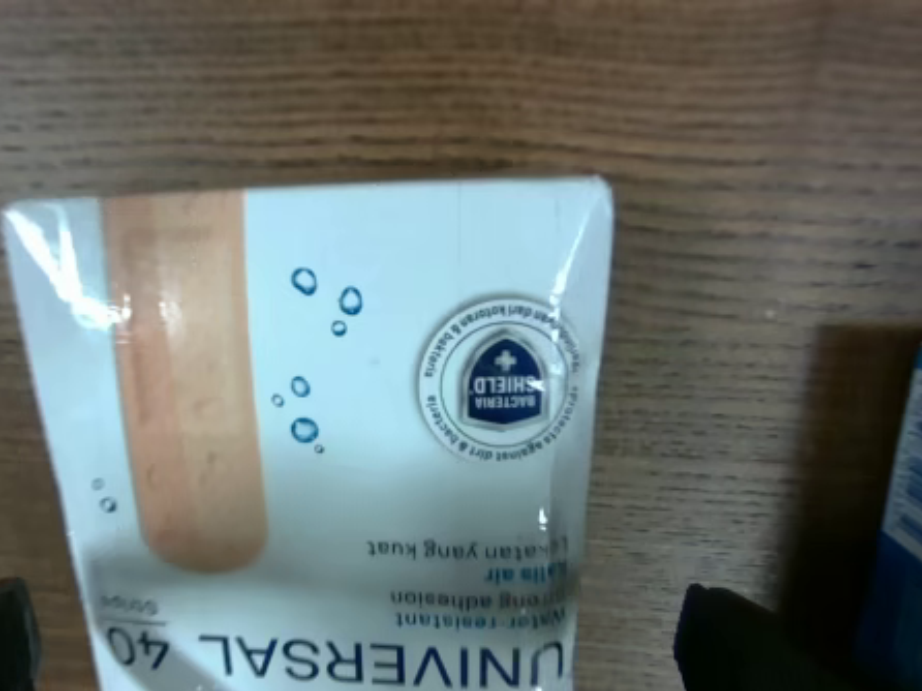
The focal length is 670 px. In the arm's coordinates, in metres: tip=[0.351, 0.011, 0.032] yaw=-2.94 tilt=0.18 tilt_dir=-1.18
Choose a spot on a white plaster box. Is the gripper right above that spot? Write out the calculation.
White plaster box: at (337, 414)
Spot straight below the gripper: (373, 603)
Offset right in the image: about -0.005 m
Offset up in the image: about 0.029 m
Image right, in the arm's axes = (cos(yaw), sin(yaw)) = (cos(-2.94), sin(-2.94)) = (-0.980, -0.200)
Image up, in the arm's axes = (-sin(yaw), cos(yaw)) = (0.200, -0.980)
Move = offset right * image right + offset up * image up = -0.005 * (-0.980, -0.200) + 0.029 * (0.200, -0.980) = (0.011, -0.027) m
Target = tip + move = (0.351, 0.011) + (0.011, -0.027) = (0.362, -0.016) m
Length of the move = sqrt(0.011^2 + (-0.027)^2) = 0.029 m
Lined up (within 0.02 m)? 0.029 >= 0.02, so no
